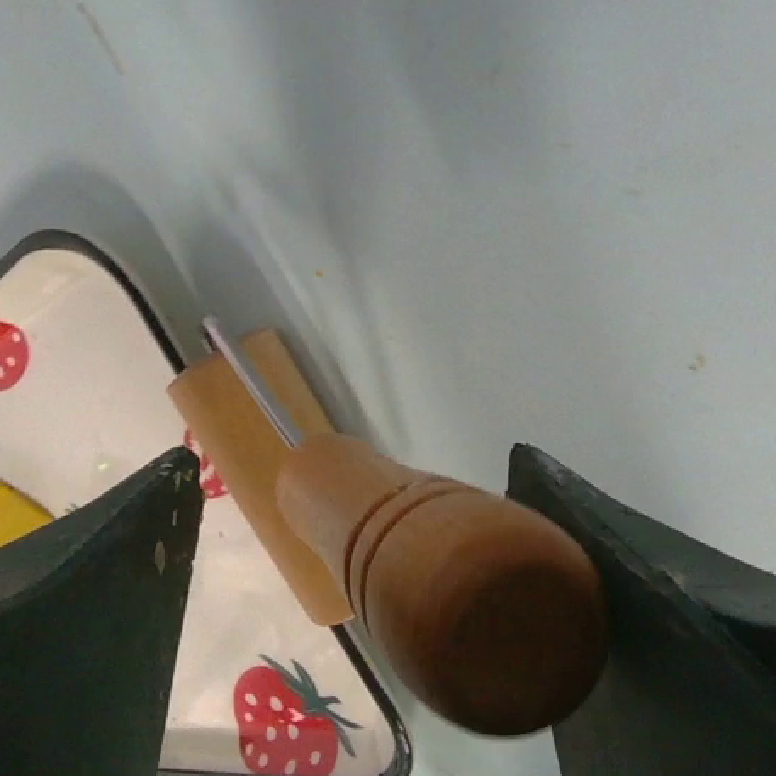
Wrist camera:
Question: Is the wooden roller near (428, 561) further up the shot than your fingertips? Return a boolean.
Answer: False.

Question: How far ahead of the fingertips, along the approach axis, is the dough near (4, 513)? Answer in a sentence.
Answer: The approach-axis offset between the TCP and the dough near (4, 513) is 0.110 m.

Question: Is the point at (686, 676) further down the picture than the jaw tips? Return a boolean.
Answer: True.

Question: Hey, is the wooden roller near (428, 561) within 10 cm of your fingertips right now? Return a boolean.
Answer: True

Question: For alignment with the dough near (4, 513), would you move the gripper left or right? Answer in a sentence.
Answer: With respect to the fingers, the dough near (4, 513) is located on the left.

